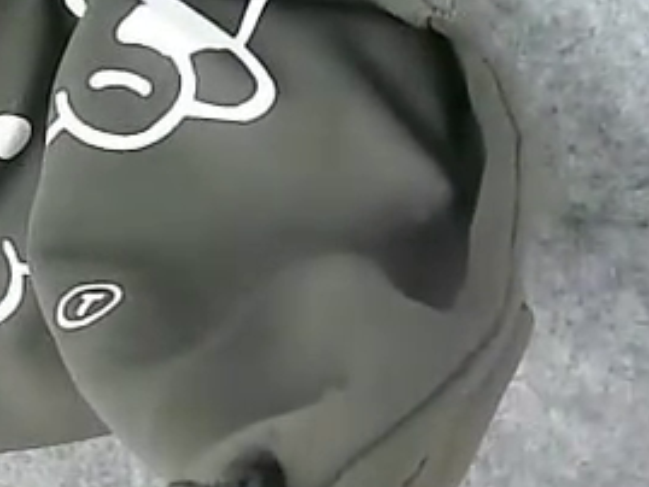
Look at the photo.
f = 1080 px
| the spot at x=577, y=290 depth estimate (cm) | 28.7 |
| camera range to the spot at x=548, y=237 (cm) | 28.8 |
| the spot at x=551, y=138 vs the spot at x=355, y=483 farther | spot at x=551, y=138 |
| camera-to-spot at x=68, y=6 distance (cm) | 22.9 |
| depth to the spot at x=616, y=456 (cm) | 28.7 |
| the spot at x=505, y=418 depth (cm) | 28.5 |
